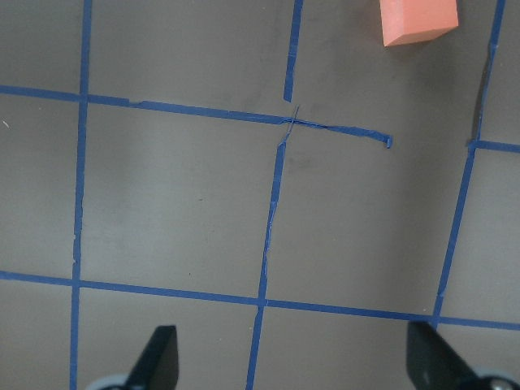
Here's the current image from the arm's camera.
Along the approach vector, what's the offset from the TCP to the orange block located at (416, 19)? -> That'd be 9.9 inches.
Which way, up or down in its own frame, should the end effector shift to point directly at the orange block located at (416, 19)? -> You'd move up.
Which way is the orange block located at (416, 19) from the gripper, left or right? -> Right, I think.
